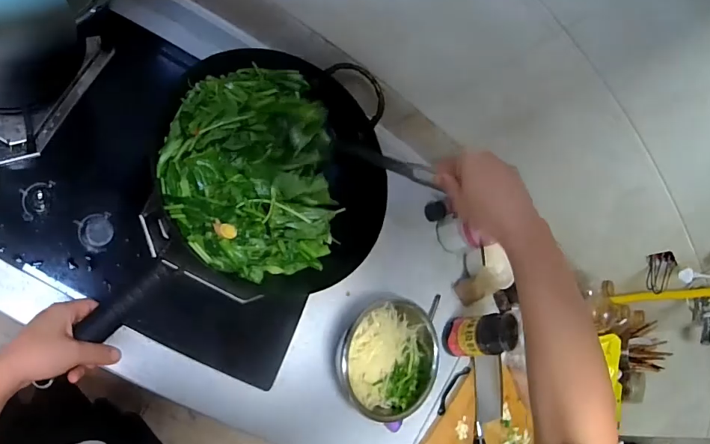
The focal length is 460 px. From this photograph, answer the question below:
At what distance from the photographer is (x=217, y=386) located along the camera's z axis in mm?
614

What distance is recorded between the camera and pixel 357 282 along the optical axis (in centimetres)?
79.6

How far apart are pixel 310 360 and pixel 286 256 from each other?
0.21 metres

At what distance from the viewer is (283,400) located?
0.66m

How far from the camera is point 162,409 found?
1.17 metres

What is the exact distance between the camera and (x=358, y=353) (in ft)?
2.27

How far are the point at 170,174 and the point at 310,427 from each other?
44.8 centimetres

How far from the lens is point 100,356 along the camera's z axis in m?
0.36

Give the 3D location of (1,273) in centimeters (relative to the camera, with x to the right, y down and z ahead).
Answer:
(-45.2, 6.5, 46.3)

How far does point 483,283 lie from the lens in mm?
907

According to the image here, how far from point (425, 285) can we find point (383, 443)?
310mm

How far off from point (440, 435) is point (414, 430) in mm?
73

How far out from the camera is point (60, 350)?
1.069 feet

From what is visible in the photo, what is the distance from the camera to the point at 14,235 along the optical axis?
48.3 centimetres

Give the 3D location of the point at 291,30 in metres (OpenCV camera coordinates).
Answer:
(-0.086, -0.298, 0.667)

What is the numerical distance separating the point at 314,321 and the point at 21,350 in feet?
1.54

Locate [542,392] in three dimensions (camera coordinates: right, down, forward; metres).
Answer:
(0.165, 0.137, 0.346)

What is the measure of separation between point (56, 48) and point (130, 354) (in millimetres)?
431
